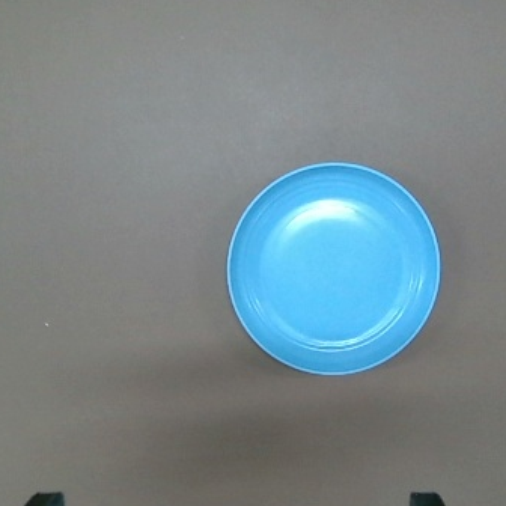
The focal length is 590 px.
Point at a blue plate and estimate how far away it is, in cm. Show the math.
Pixel: (333, 268)
Edges: (226, 268), (441, 268)
Size in pixels = 441 - 226 = 215 px
True size ≈ 19.9 cm
Depth = focal length · true size / size in pixels = 590 · 19.9 / 215 = 54.6 cm
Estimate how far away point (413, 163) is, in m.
0.553
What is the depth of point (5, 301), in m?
0.566
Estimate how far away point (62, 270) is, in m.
0.563
